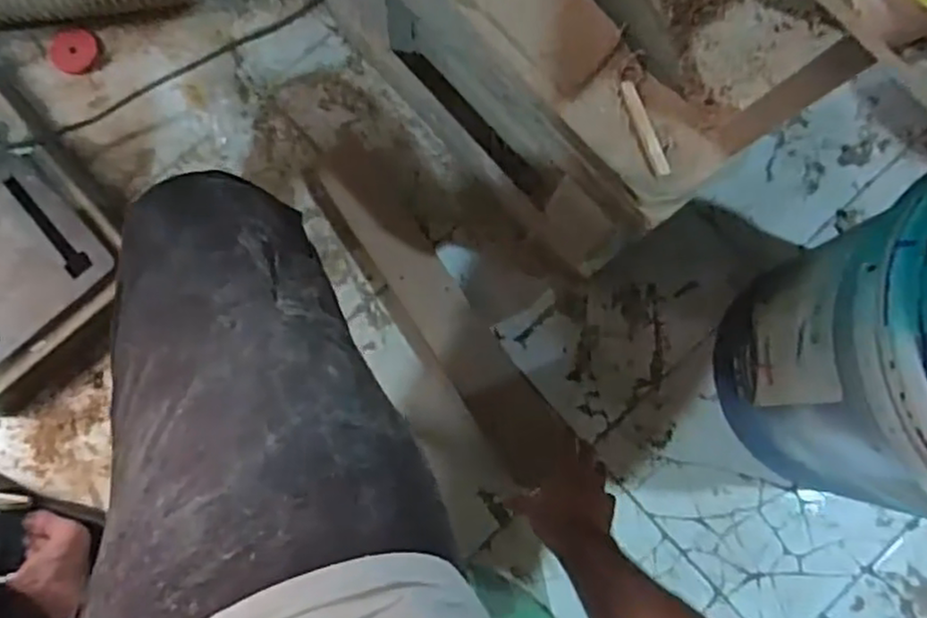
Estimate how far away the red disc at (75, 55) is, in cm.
90.3
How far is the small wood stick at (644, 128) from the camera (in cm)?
52.1
